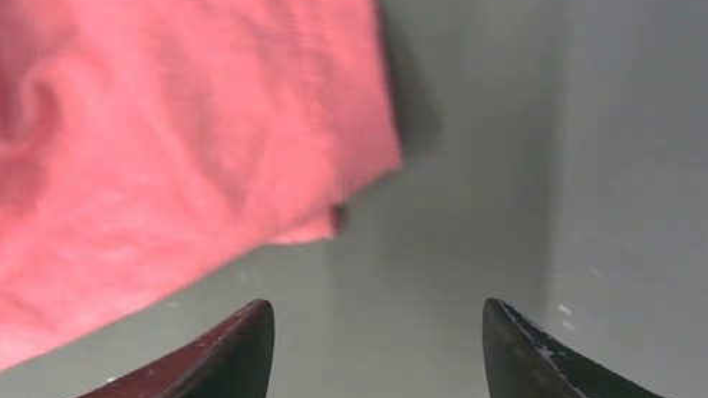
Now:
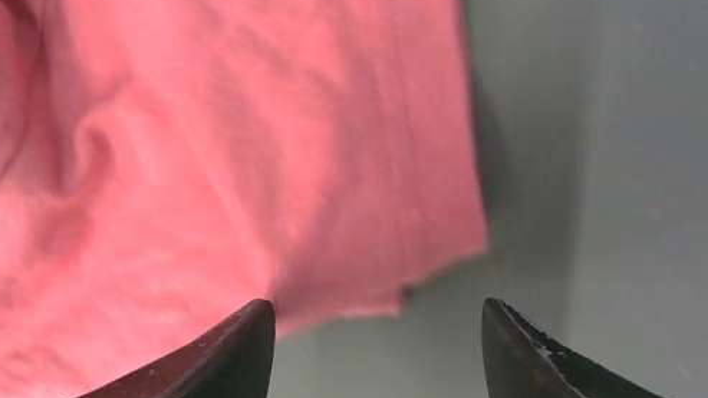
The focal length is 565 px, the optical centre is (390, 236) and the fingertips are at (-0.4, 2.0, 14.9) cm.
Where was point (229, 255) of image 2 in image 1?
[170, 188]
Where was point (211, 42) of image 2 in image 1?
out of view
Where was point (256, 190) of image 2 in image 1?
[190, 122]
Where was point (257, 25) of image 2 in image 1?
out of view
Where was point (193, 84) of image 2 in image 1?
[127, 30]
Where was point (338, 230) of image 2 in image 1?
[265, 155]
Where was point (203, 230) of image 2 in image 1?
[147, 169]
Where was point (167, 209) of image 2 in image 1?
[113, 153]
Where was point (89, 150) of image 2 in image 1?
[36, 101]
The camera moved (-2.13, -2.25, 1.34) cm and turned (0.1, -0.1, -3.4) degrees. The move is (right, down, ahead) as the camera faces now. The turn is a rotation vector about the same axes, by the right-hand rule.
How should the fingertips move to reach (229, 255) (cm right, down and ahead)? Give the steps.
Match in image 1: (170, 188)
Lens distortion: small
Without the rotation = (170, 188) rotated by (-0.1, 0.1, 3.4) degrees = (174, 176)
Disparity in y = 176 − 255 = -79 px
Pixels from centre = 176 − 236 = -60 px
Depth = (focal length × move down − pixels from centre × move ahead) / disparity = (565 × (-2.25) − (-60) × 1.34) / (-79) = (-1271.25 − (-80.4)) / (-79) = -1190.85 / (-79) = 15.1 cm
Right of the camera = (x − centre x) × depth / focal length = (229 − 390) × 15.1 / 565 = -4.3 cm
Down from the camera = (y − centre y) × depth / focal length = (255 − 236) × 15.1 / 565 = 0.5 cm
From the fingertips = (right, down, depth) − fingertips = (-4.3, 0.5, 15.1) − (-0.4, 2.0, 14.9) = (-3.9, -1.5, 0.2) cm
If I closed now, would that point be between the fingertips? maybe
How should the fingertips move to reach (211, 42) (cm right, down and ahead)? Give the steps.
Match in image 1: out of view, so can't triangulate
Depth by eye ≈ 14.3 cm
Right of the camera = (x − centre x) × depth / focal length = (211 − 390) × 14.3 / 565 = -4.5 cm
Down from the camera = (y − centre y) × depth / focal length = (42 − 236) × 14.3 / 565 = -4.9 cm
From the fingertips = (right, down, depth) − fingertips = (-4.5, -4.9, 14.3) − (-0.4, 2.0, 14.9) = (-4.1, -6.9, -0.6) cm
If I closed now, would that point be between the fingertips? no
